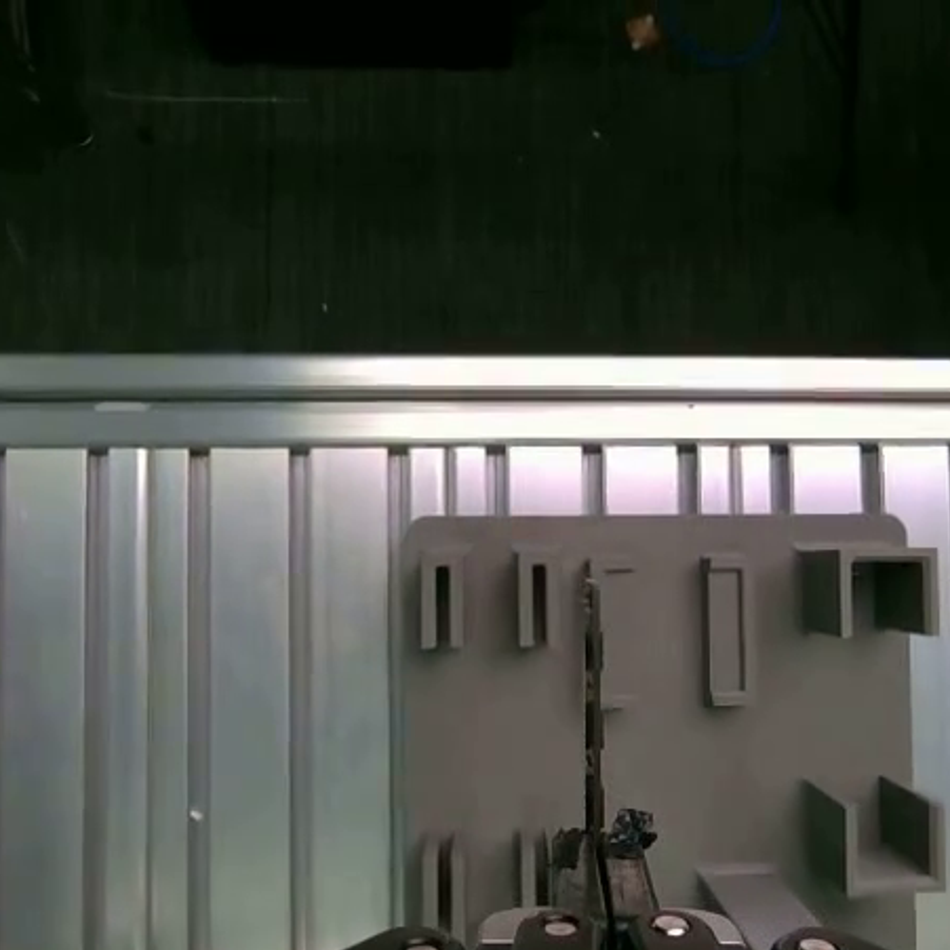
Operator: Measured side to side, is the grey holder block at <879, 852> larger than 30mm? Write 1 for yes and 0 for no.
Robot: 1
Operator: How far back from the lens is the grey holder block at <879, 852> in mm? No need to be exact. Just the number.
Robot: 323
